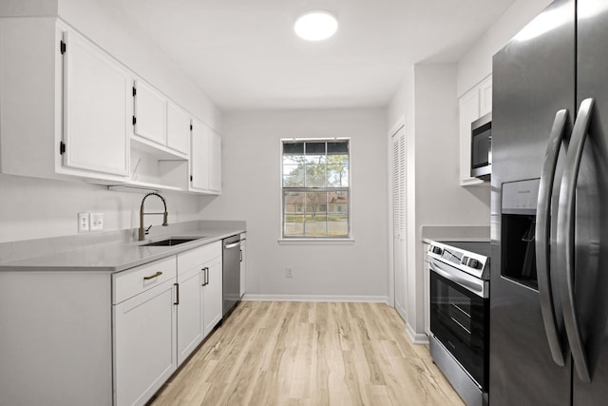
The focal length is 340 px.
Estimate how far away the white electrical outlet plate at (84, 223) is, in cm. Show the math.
Opposite edges: (83, 212), (84, 232)
Actual size: about 13.2 cm
Apparent size = sqrt((84 - 83)^2 + (232 - 212)^2) = 20 px
Depth = focal length * actual size / apparent size = 340 * 13.2 / 20 = 224.4 cm
